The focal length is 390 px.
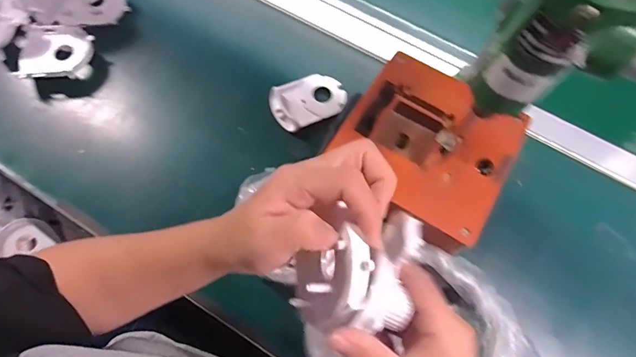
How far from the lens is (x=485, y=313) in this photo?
36.6 centimetres

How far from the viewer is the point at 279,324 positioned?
0.368 m

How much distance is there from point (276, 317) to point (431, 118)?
0.804 ft

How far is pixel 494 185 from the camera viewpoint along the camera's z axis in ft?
1.176

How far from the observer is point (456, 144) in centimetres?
38.5

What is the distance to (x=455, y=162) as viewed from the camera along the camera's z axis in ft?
1.212

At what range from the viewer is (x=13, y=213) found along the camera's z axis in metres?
0.549

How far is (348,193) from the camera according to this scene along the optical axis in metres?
0.207

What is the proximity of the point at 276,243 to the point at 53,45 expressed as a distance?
43.2 centimetres

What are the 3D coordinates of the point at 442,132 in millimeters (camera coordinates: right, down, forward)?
(123, -46, 392)

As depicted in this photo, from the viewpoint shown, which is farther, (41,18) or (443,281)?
(41,18)

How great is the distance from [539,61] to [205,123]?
482 mm

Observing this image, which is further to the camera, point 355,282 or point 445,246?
point 445,246

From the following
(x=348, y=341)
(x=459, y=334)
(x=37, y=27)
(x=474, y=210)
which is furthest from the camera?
(x=37, y=27)

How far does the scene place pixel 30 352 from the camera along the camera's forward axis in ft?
0.693

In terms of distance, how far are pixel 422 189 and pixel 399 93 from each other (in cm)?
10.4

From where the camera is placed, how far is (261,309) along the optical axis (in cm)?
36.7

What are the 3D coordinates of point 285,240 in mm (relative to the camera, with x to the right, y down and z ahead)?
(-17, 33, 207)

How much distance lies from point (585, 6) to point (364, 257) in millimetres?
159

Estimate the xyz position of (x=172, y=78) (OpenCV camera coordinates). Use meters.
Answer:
(-0.207, -0.143, 0.548)

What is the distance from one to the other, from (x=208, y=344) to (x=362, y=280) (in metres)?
0.405

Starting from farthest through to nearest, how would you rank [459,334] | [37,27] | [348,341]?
[37,27], [459,334], [348,341]

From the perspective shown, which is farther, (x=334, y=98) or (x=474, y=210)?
(x=334, y=98)
